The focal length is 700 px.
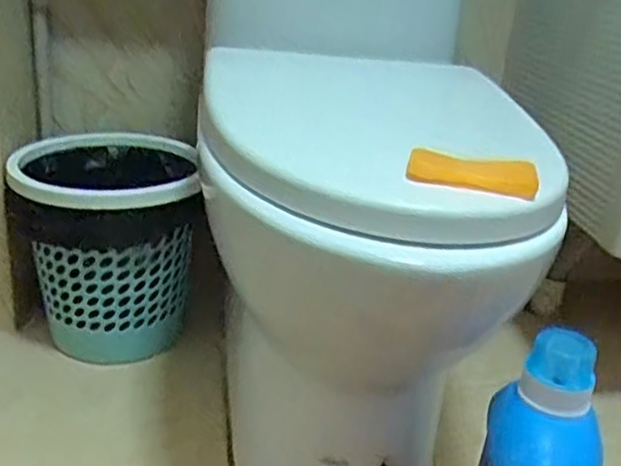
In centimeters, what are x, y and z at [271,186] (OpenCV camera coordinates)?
(-3.1, -3.7, 55.2)

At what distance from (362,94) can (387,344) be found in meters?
0.39

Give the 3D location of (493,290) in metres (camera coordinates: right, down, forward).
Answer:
(0.141, 0.044, 0.536)

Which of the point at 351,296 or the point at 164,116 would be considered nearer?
the point at 351,296

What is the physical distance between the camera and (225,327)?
3.275 ft

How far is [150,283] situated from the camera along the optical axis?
947 mm

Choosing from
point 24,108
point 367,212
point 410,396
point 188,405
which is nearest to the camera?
point 367,212

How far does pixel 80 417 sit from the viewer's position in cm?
88.1

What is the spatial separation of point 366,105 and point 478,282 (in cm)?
44.7

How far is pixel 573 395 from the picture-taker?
572 mm

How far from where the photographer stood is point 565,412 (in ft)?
1.87

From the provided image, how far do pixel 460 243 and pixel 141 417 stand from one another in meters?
0.55

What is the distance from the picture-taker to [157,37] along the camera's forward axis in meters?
1.07

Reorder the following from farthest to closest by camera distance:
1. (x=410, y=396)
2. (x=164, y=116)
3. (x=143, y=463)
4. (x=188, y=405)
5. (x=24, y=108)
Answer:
1. (x=164, y=116)
2. (x=24, y=108)
3. (x=188, y=405)
4. (x=143, y=463)
5. (x=410, y=396)

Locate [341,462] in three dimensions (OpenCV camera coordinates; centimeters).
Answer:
(3.1, 23.2, 70.5)

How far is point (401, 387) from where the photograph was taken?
671 millimetres

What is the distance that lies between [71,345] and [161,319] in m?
0.14

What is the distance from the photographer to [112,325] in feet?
3.12

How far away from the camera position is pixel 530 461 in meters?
0.59

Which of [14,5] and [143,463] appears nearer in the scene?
[143,463]

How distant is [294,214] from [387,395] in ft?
0.79

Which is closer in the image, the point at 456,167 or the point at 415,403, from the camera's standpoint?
the point at 456,167

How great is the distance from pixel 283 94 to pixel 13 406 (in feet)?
1.74
